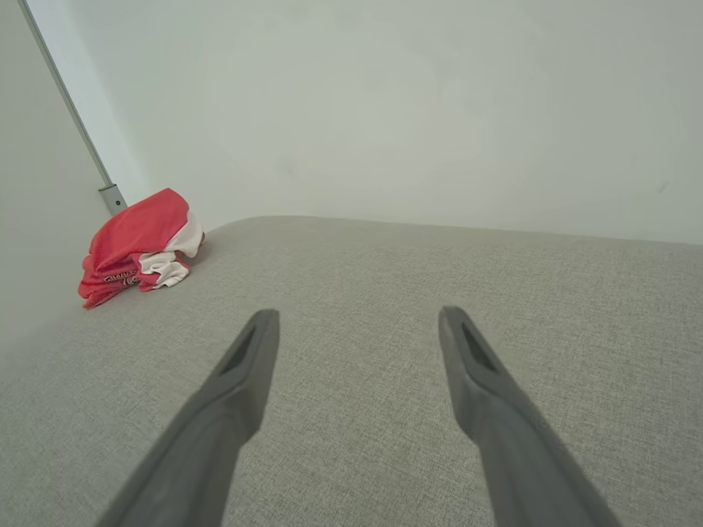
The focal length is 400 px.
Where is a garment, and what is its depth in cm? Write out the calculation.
Location: (136, 245)
Edge pixels: (80, 283), (198, 222)
Span in pixels = sqrt((198 - 80)^2 + (283 - 222)^2) = 133 px
Physical span: about 15.1 cm
Depth = focal length * physical span / span in pixels = 400 * 15.1 / 133 = 45.4 cm
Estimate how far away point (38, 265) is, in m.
0.886
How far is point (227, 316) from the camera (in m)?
0.346
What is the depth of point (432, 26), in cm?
50.0
